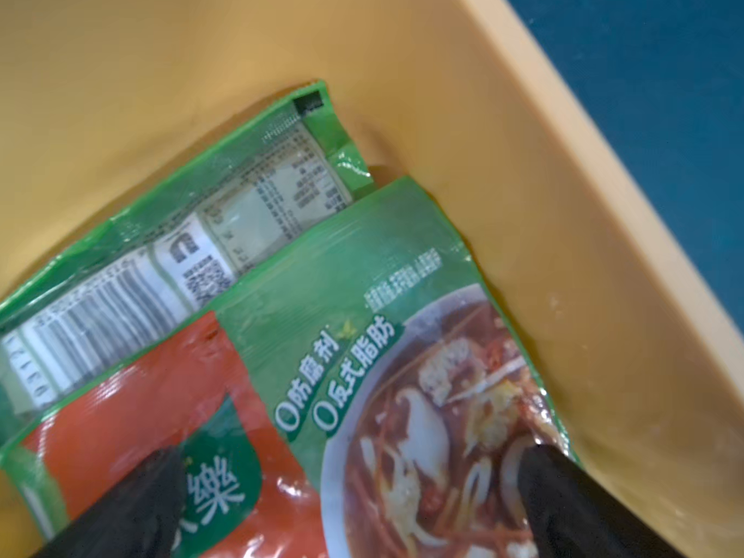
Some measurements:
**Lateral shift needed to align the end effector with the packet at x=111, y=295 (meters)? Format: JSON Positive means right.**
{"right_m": -0.060}

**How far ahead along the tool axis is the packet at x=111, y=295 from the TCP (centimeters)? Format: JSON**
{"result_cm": 1.6}

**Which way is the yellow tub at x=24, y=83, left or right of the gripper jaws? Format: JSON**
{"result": "left"}

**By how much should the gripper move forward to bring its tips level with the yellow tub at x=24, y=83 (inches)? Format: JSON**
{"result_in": 0.6}

